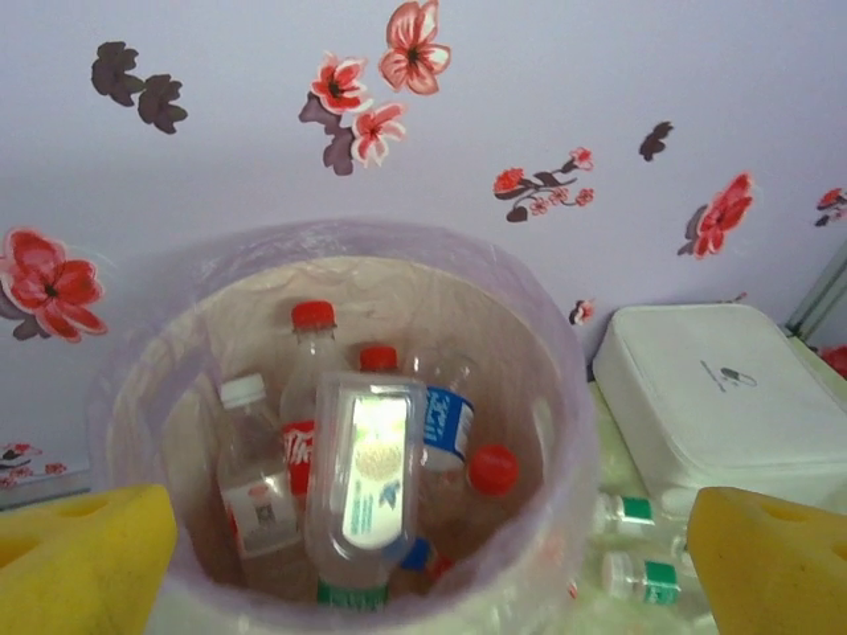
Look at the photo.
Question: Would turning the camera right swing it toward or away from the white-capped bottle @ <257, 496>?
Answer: away from

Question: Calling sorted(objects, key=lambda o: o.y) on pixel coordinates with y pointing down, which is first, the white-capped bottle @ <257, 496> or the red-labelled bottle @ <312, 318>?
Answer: the red-labelled bottle

